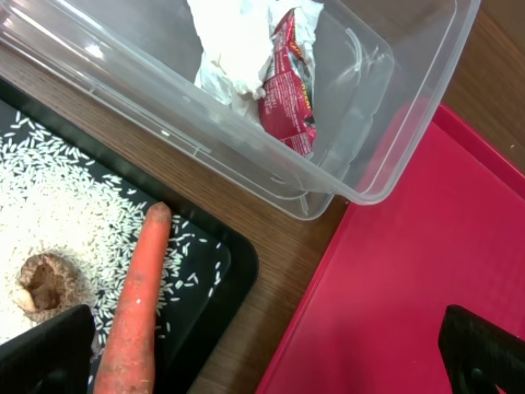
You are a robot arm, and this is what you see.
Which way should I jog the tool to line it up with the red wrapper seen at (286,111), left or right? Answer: right
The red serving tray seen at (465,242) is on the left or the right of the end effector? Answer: right
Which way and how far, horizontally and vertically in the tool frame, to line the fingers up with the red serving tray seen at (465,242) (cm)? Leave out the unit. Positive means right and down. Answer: 20.4, 13.2
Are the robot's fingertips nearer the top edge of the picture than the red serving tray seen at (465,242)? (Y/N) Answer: N
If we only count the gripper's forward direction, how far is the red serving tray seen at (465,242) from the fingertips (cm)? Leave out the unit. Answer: 24.2
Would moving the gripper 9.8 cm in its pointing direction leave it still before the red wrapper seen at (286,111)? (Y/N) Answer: Y
